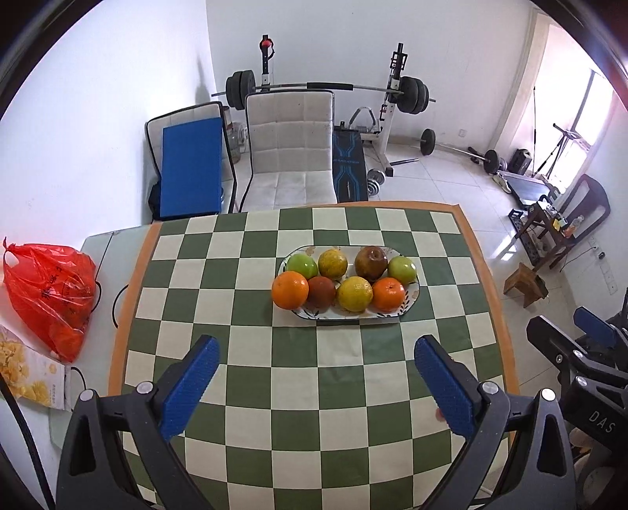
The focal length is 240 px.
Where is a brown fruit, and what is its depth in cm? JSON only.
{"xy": [371, 263], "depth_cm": 42.2}
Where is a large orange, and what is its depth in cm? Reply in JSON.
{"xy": [291, 287], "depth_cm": 37.1}
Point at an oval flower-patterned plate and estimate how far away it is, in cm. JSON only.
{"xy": [334, 312], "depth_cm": 41.9}
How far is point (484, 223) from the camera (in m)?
1.588
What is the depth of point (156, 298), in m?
0.432
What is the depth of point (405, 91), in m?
1.347
